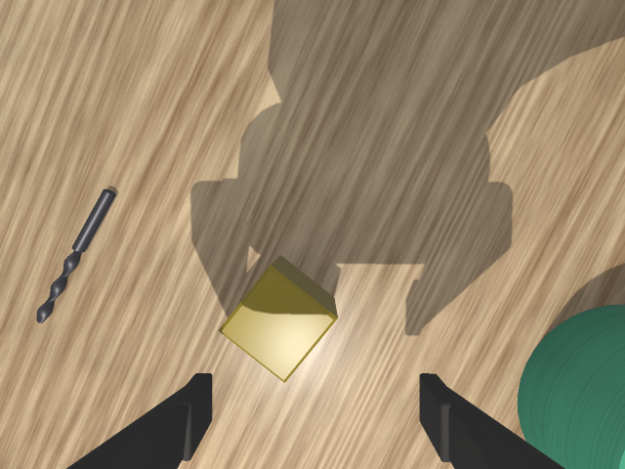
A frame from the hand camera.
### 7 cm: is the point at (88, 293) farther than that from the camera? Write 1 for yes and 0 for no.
1

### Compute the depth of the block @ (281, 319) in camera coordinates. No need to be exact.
Approximately 11 cm.

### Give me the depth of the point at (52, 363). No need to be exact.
Approximately 15 cm.

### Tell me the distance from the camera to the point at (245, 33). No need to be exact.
Approximately 14 cm.

